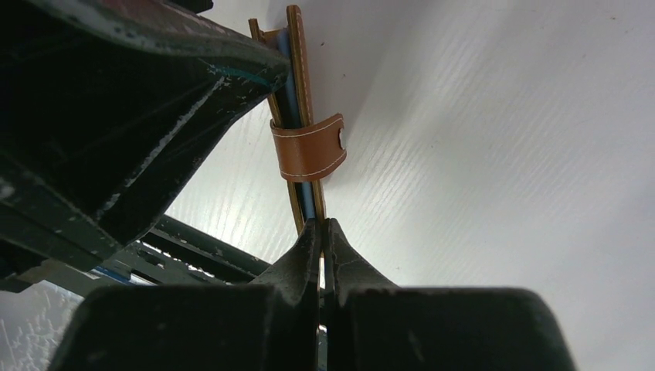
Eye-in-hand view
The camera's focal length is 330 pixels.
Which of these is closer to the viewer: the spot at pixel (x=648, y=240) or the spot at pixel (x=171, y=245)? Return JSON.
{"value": "spot at pixel (x=648, y=240)"}
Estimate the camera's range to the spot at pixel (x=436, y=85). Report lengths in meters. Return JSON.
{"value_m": 0.184}
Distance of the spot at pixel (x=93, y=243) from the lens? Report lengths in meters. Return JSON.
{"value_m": 0.079}
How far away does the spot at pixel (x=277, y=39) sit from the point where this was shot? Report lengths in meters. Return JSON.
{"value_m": 0.135}
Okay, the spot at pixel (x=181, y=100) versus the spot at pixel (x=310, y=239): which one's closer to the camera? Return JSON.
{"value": "spot at pixel (x=181, y=100)"}
